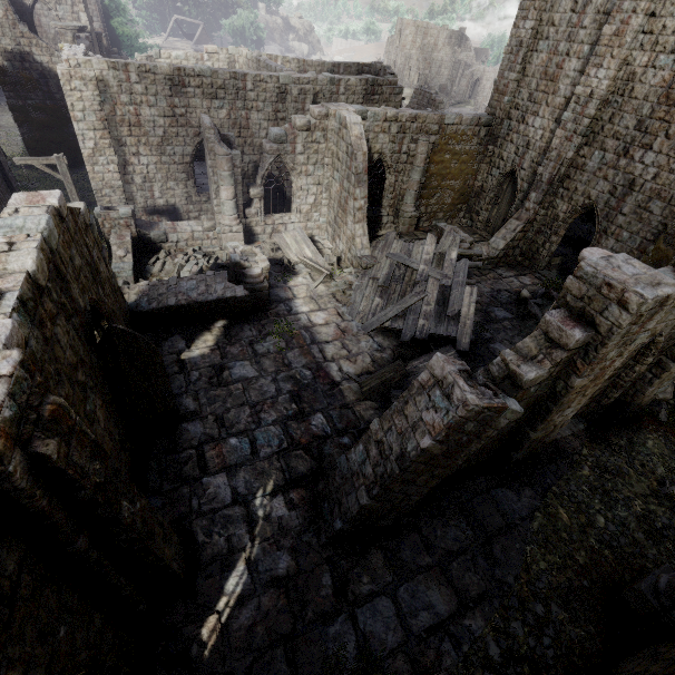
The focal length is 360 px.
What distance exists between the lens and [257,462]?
9421mm

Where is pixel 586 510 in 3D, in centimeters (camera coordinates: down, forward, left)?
(455, 948, -655)

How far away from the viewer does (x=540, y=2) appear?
1603cm

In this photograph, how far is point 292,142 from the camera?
627 inches

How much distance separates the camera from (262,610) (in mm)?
7140

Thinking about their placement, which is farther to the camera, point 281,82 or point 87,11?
point 87,11

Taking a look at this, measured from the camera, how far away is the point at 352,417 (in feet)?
35.6

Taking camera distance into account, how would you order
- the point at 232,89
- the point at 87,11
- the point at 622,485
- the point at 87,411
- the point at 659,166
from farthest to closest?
the point at 87,11 → the point at 232,89 → the point at 659,166 → the point at 622,485 → the point at 87,411

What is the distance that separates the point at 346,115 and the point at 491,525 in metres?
15.7

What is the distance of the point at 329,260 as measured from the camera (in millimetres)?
16748

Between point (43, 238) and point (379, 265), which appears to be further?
point (379, 265)

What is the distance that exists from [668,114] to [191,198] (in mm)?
21047

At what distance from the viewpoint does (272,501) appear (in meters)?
8.71

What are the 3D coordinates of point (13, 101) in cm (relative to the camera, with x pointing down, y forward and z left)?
(-1581, 2357, 2170)

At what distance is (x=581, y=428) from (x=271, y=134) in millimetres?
16491

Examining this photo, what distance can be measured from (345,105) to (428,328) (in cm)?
1117

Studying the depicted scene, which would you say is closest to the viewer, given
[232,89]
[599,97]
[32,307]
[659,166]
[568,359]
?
[32,307]

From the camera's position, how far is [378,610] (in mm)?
7364

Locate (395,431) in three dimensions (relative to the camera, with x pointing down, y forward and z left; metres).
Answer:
(1.93, 7.35, -1.20)

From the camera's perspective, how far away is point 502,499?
948 centimetres

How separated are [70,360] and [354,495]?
5.92 m

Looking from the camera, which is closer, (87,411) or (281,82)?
(87,411)

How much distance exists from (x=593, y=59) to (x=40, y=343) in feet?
68.6
